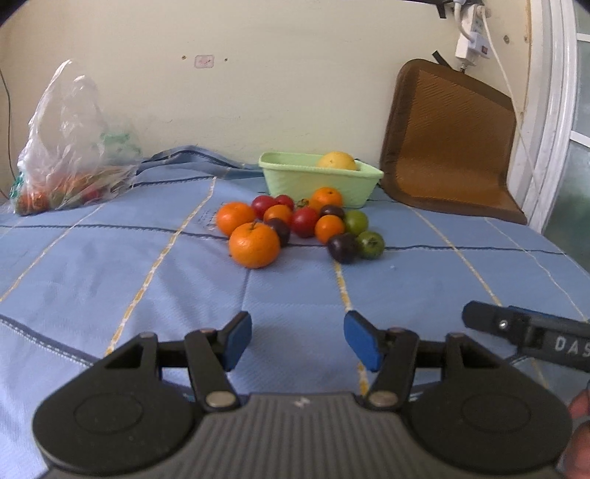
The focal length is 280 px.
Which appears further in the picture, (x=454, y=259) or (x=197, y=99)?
(x=197, y=99)

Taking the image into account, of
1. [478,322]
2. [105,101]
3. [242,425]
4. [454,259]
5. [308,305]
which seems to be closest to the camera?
[242,425]

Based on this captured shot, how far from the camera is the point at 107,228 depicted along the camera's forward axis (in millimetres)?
248

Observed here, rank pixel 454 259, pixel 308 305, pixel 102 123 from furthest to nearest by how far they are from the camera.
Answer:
pixel 102 123 → pixel 454 259 → pixel 308 305

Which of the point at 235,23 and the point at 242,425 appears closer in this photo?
the point at 242,425

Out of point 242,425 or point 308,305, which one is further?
point 308,305

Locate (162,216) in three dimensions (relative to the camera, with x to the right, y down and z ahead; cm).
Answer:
(-15.9, -4.1, 28.4)

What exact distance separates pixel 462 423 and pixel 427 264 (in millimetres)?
224

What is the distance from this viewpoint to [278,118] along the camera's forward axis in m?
0.43

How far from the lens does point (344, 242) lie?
0.754ft

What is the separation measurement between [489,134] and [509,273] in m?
0.40

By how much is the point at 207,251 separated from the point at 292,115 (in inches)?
12.57

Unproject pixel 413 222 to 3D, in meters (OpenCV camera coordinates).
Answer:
(0.147, -0.040, 0.341)

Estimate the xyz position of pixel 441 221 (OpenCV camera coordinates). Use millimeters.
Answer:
(205, -47, 365)

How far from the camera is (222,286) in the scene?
0.644 ft

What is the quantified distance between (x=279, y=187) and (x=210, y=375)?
294 mm

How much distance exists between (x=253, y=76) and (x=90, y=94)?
267 mm

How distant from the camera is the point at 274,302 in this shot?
18.8 centimetres

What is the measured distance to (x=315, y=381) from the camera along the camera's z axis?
0.14 meters

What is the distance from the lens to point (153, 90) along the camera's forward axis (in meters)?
0.37

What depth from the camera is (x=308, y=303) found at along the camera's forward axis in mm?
191

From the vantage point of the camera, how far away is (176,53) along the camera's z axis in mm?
339

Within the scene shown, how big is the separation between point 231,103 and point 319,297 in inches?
14.95
